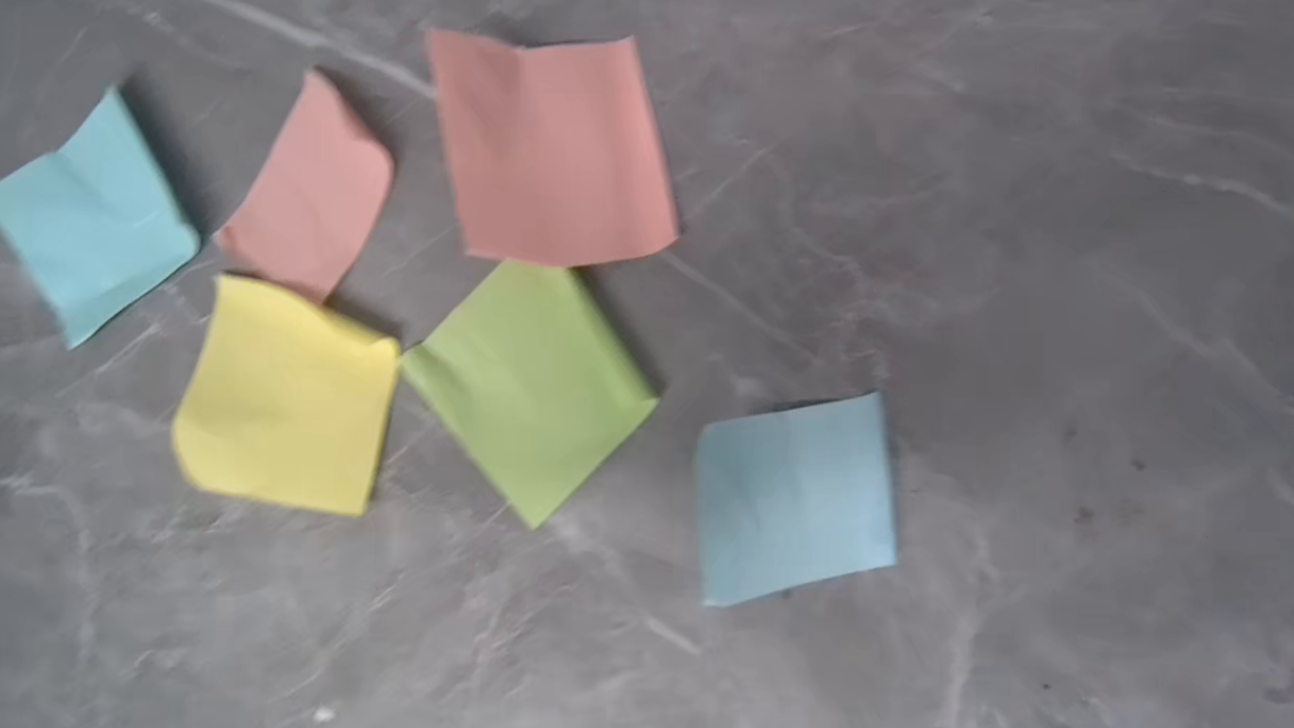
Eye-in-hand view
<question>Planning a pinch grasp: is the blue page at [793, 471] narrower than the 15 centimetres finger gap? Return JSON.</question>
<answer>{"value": true}</answer>
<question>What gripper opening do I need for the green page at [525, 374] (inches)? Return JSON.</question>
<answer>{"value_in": 2.5}</answer>
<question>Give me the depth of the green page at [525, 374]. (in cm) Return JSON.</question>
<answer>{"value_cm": 24.4}</answer>
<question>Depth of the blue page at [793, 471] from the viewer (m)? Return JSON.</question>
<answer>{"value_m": 0.231}</answer>
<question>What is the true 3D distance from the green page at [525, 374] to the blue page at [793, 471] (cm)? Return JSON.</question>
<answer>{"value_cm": 9.4}</answer>
